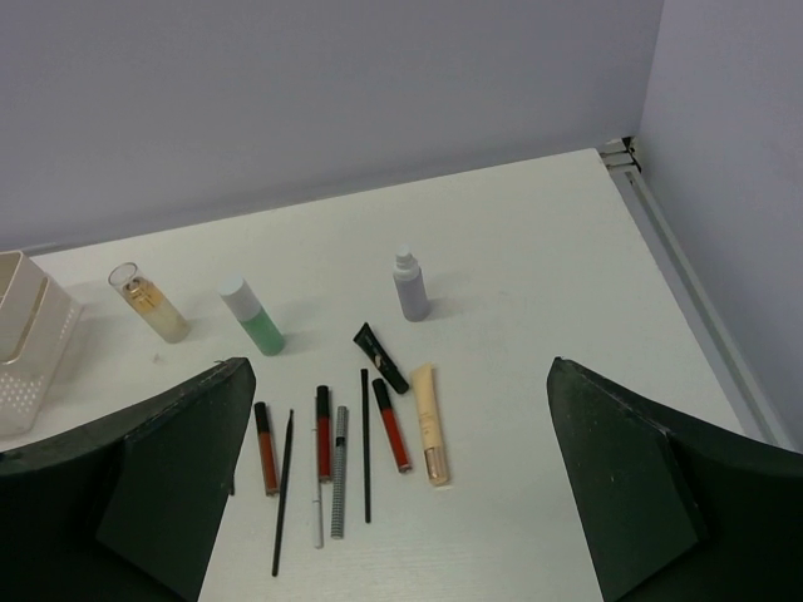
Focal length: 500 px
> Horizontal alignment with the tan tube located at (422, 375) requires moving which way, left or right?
right
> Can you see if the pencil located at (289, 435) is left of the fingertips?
yes
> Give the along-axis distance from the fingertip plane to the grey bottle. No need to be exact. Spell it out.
twenty-seven centimetres
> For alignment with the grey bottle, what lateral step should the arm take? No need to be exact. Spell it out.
right by one centimetre
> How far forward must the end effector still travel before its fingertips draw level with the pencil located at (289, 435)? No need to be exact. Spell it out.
fifteen centimetres
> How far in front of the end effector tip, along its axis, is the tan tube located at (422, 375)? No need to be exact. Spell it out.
twenty centimetres
